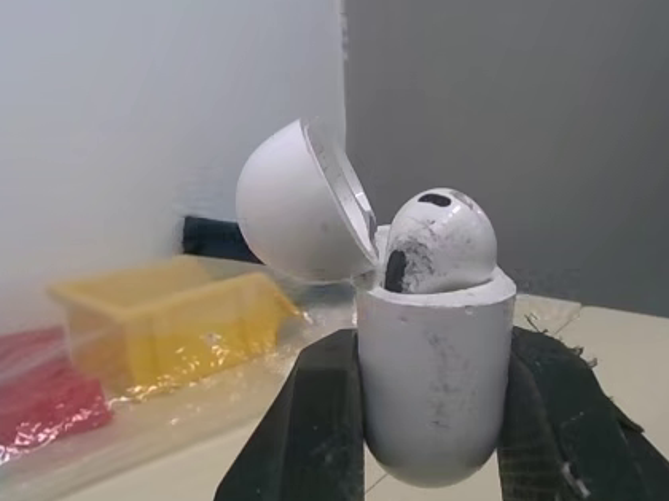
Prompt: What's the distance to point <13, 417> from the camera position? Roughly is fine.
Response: 40cm

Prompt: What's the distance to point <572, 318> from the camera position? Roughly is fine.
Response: 66cm

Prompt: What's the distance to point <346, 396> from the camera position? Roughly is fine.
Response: 7cm

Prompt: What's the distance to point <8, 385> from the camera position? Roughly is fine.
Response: 42cm

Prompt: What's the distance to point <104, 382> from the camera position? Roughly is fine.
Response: 45cm

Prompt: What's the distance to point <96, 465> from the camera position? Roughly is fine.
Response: 39cm

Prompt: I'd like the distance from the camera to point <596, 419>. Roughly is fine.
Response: 7cm

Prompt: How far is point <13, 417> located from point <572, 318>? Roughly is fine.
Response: 53cm

